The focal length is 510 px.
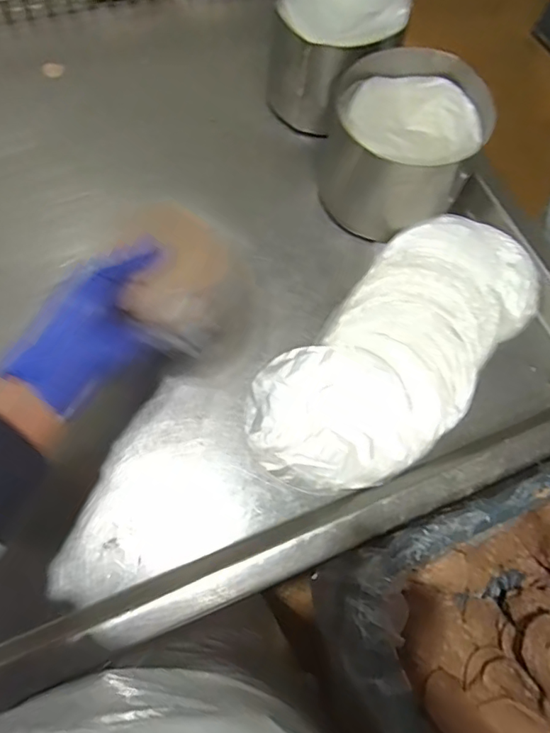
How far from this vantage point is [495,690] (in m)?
0.515

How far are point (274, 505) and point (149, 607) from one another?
0.122m

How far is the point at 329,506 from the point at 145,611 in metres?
0.163

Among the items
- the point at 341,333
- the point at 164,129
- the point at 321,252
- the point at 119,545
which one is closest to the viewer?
the point at 119,545

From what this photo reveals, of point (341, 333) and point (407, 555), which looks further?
point (341, 333)

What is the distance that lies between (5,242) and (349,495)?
0.417 meters

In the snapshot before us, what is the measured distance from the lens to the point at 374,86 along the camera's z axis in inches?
19.27

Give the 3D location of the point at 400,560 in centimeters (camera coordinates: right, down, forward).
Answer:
(9.2, 14.1, 37.3)

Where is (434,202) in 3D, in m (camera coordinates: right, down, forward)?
(0.151, -0.156, 0.486)

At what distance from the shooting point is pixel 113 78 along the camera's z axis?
608 mm

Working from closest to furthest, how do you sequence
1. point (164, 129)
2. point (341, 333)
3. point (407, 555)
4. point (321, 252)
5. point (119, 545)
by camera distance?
point (407, 555) < point (119, 545) < point (341, 333) < point (321, 252) < point (164, 129)

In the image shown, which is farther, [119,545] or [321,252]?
[321,252]

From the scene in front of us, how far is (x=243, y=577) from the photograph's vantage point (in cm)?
39.4

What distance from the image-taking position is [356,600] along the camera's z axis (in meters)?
0.369

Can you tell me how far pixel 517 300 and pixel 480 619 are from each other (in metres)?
0.343

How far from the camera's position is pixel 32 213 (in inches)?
20.72

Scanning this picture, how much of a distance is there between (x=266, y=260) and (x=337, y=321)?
0.097m

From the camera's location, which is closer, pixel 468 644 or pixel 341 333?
pixel 341 333

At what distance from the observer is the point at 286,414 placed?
1.486 ft

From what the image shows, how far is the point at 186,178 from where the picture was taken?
54.3cm

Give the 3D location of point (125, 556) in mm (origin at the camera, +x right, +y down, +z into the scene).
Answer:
(-120, 154, 414)

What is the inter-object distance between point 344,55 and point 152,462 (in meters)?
0.429

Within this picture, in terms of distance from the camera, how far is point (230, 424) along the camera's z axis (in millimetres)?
454
